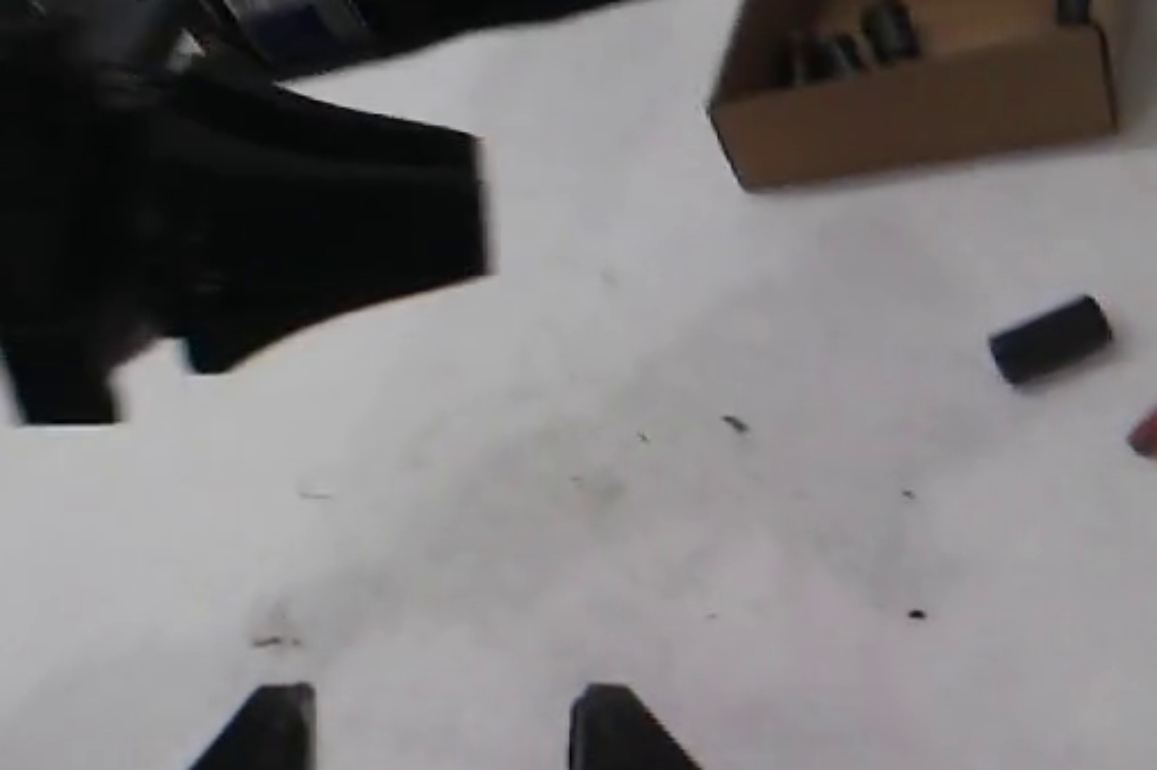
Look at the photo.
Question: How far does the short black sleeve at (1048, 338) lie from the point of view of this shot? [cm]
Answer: about 38.6 centimeters

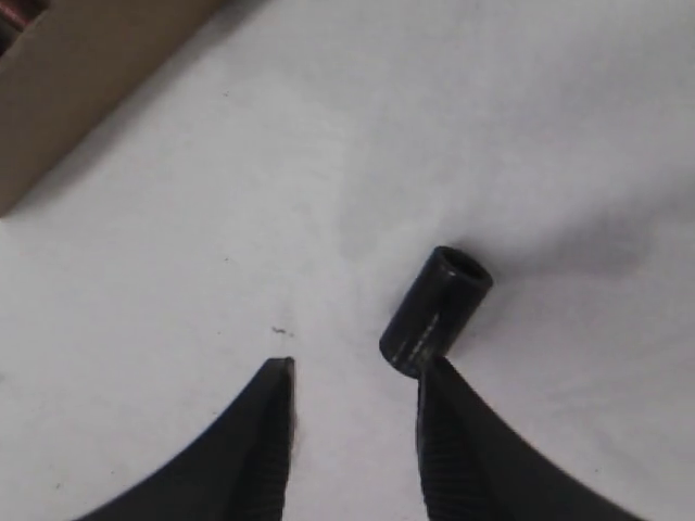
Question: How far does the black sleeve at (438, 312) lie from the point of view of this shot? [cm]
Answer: about 13.9 centimeters

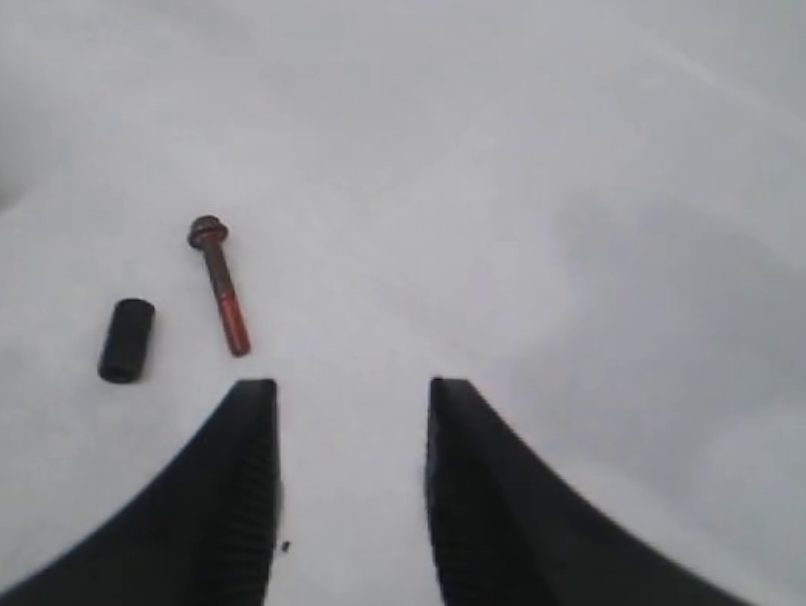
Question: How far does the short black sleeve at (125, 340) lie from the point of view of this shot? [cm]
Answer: about 31.2 centimeters

